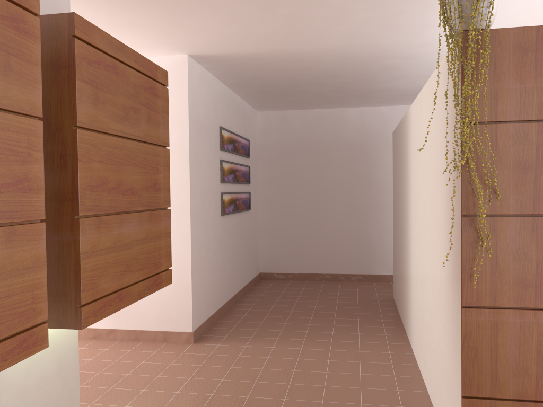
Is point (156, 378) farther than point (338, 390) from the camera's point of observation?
Yes

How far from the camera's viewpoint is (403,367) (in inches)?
137

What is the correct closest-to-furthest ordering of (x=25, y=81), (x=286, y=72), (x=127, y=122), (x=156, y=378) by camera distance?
(x=25, y=81) → (x=127, y=122) → (x=156, y=378) → (x=286, y=72)

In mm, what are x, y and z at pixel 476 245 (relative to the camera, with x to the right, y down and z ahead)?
(892, 181, 2042)

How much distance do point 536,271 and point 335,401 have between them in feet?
4.95

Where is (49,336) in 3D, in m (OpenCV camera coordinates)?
(-1.03, 0.61, 2.18)

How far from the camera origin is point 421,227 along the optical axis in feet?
10.7

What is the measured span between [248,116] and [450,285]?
450 centimetres

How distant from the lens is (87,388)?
3.18 meters

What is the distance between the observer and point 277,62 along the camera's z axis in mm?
4305

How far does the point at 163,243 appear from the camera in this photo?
2.56 meters

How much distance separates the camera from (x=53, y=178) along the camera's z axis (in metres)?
1.79

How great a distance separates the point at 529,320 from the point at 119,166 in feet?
6.24

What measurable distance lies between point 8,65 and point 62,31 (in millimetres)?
423

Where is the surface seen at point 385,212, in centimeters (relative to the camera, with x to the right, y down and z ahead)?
(163, 13, 670)

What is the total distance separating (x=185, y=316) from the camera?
4096mm

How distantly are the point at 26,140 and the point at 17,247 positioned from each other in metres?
0.34

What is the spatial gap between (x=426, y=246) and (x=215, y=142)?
253 cm

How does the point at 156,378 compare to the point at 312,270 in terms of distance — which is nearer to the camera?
the point at 156,378

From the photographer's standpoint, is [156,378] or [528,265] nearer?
[528,265]

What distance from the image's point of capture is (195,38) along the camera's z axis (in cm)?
361

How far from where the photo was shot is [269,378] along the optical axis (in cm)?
331

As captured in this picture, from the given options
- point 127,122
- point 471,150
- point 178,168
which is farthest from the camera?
point 178,168
